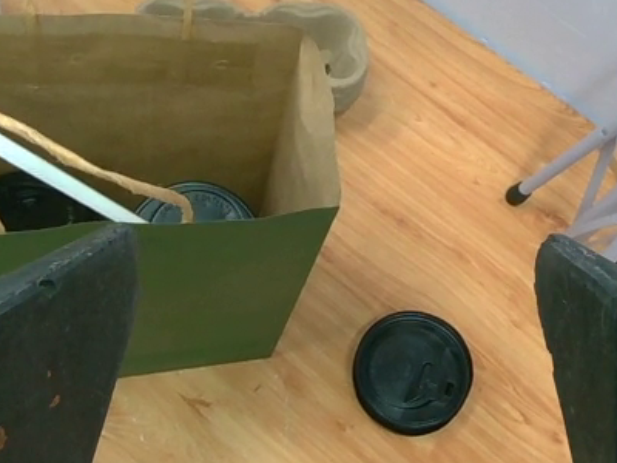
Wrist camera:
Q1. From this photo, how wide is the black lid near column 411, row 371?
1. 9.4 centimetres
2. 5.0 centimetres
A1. 1.

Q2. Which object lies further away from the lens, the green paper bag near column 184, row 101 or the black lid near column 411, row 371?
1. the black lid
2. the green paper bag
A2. 1.

